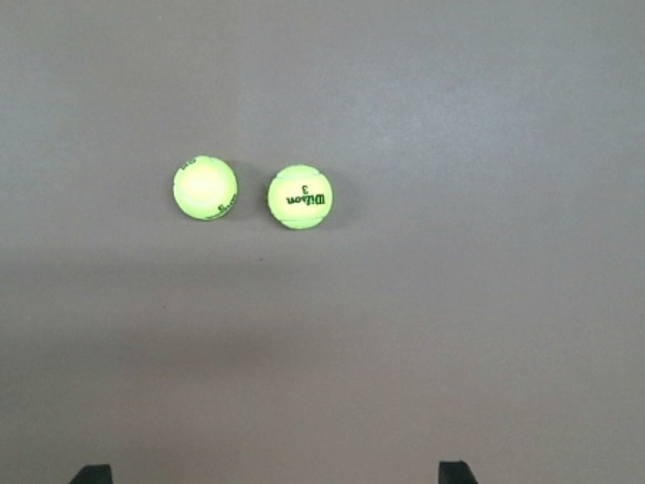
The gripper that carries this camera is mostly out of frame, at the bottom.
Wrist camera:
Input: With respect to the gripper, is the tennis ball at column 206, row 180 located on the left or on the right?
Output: Left.
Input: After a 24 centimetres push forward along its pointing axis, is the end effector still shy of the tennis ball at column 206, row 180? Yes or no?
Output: Yes.
